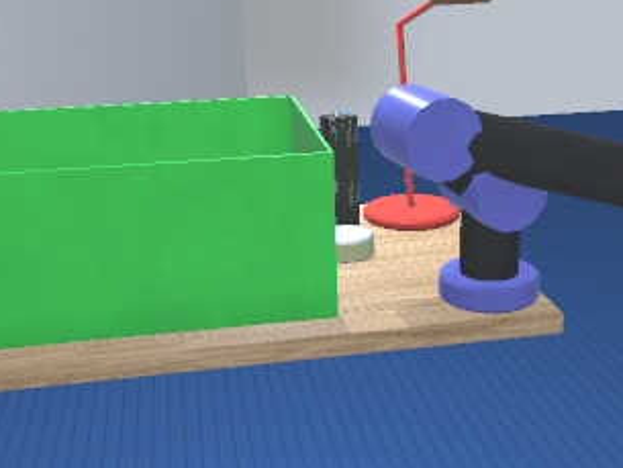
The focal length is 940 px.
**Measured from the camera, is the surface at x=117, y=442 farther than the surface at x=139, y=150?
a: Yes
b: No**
a

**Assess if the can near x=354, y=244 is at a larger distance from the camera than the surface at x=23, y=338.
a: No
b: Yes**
b

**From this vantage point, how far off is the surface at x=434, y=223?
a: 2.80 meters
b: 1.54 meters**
b

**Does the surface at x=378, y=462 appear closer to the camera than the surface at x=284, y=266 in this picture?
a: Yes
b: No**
b

